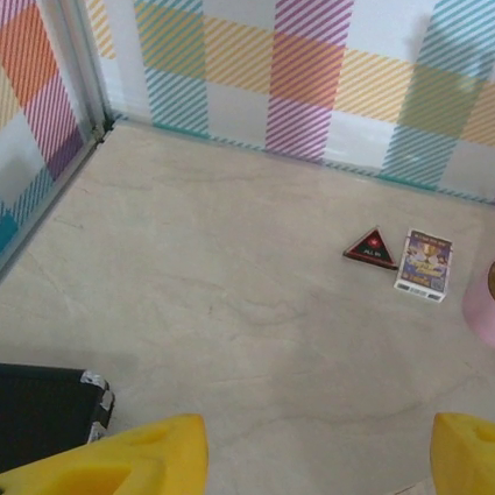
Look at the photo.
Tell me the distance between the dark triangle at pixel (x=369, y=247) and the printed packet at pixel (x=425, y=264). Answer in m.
Roughly 0.072 m.
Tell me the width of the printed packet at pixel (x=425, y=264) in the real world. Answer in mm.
Roughly 59 mm.
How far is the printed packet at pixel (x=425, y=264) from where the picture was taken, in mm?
Roughly 557 mm.
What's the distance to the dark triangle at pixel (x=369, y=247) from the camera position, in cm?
Roughly 57.5 cm.
